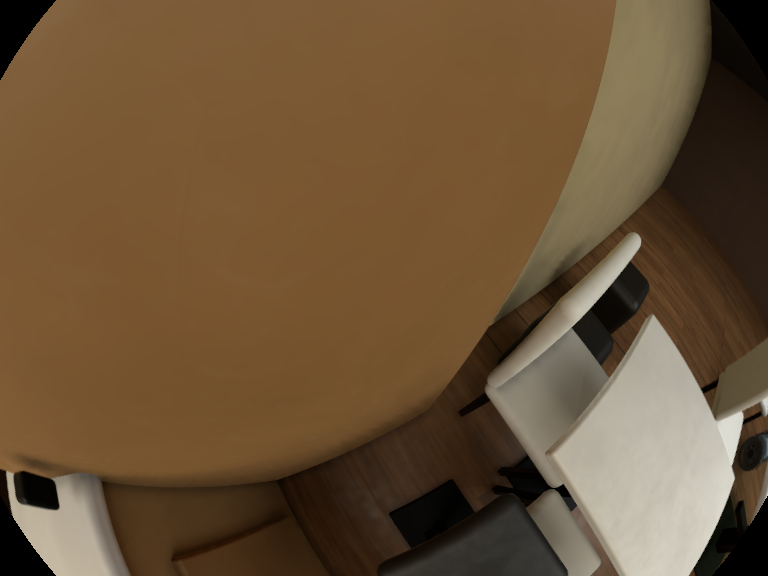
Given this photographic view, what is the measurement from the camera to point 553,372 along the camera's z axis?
0.706 m

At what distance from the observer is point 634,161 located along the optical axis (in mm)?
869

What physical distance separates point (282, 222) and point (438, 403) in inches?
48.29

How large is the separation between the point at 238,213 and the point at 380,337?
0.161m

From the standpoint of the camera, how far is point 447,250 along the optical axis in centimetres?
17.0

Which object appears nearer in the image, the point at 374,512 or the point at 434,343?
the point at 434,343

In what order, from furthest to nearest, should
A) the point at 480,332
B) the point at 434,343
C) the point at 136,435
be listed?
1. the point at 480,332
2. the point at 434,343
3. the point at 136,435

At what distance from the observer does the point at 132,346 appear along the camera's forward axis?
0.088m

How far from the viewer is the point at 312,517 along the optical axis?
823 mm

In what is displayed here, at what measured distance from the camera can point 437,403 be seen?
3.741 ft

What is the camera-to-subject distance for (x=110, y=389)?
0.306 feet

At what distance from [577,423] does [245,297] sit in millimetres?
619

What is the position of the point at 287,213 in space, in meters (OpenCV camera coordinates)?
(-0.037, -0.028, 0.093)

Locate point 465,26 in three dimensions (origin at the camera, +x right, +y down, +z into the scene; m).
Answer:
(0.031, -0.098, 0.060)

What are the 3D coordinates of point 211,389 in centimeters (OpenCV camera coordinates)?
(-12.4, 7.3, 15.1)

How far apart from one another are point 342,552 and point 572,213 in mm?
1728

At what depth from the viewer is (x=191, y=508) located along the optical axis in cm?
35.9

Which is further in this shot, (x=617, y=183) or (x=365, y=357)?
(x=617, y=183)

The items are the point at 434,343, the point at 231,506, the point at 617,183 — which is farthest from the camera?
the point at 617,183

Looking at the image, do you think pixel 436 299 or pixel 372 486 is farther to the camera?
pixel 372 486

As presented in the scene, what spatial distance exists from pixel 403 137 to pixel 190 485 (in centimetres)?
79.1

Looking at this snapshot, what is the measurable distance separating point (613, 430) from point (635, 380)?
0.159 m

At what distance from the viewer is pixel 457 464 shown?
3.157 feet
